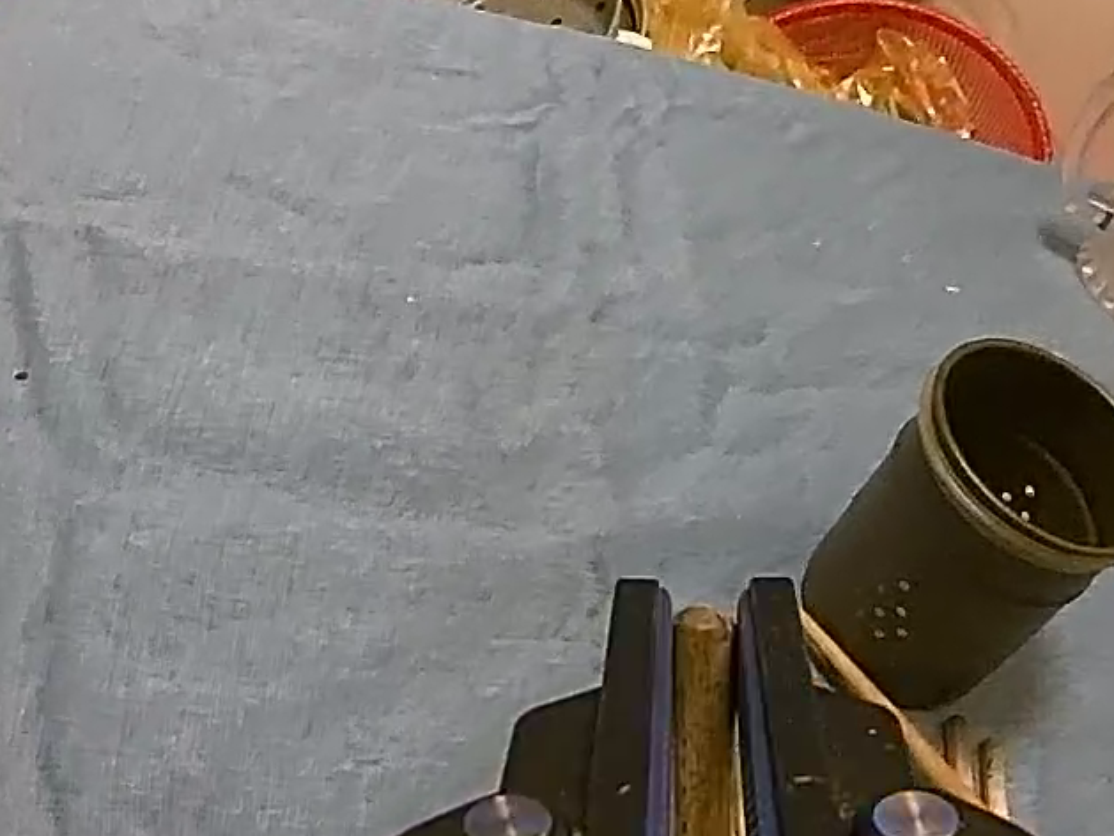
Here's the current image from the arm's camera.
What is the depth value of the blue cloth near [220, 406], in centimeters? Roughly 33.2 cm.
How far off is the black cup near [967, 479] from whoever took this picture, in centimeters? Roughly 28.7 cm.
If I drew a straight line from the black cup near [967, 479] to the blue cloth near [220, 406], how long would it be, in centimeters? Roughly 23.3 cm.
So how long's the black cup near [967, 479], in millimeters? Roughly 118 mm.
